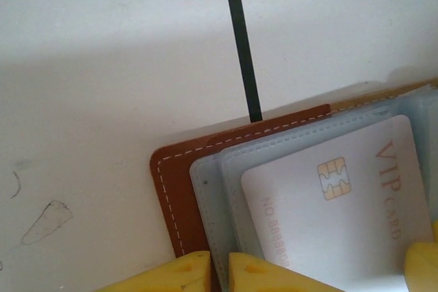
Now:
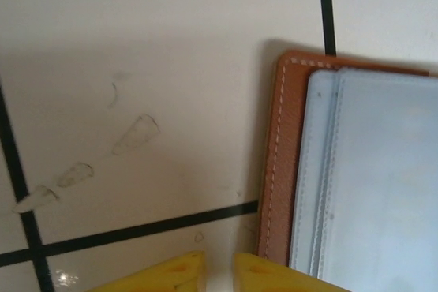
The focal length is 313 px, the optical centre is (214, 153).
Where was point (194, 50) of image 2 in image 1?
[101, 128]
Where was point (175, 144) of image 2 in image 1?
[91, 226]
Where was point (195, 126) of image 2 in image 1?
[111, 206]
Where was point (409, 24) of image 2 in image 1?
[339, 75]
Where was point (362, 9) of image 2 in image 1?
[286, 65]
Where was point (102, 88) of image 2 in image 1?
[2, 179]
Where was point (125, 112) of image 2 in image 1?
[31, 200]
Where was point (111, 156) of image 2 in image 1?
[21, 247]
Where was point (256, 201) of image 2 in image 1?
hidden
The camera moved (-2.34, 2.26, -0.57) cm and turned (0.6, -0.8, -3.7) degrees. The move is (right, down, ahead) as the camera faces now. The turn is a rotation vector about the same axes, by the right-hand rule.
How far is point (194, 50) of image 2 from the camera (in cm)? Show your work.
Match in image 1: (101, 128)
Lens distortion: small
Without the rotation = (101, 128) rotated by (-0.6, 0.8, 3.7) degrees = (108, 124)
Disparity in x = 108 - 194 = -86 px
Pixels from centre = 108 - 214 = -106 px
Depth = (focal length * move right - pixels from centre * move ahead) / disparity = (313 * (-2.34) - (-106) * (-0.57)) / (-86) = (-732.42 - 60.42) / (-86) = -792.84 / (-86) = 9.2 cm
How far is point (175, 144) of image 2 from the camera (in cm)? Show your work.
Match in image 1: (91, 226)
Lens distortion: small
Without the rotation = (91, 226) rotated by (-0.6, 0.8, 3.7) degrees = (91, 221)
Disparity in x = 91 - 175 = -84 px
Pixels from centre = 91 - 214 = -123 px
Depth = (focal length * move right - pixels from centre * move ahead) / disparity = (313 * (-2.34) - (-123) * (-0.57)) / (-84) = (-732.42 - 70.11) / (-84) = -802.53 / (-84) = 9.6 cm
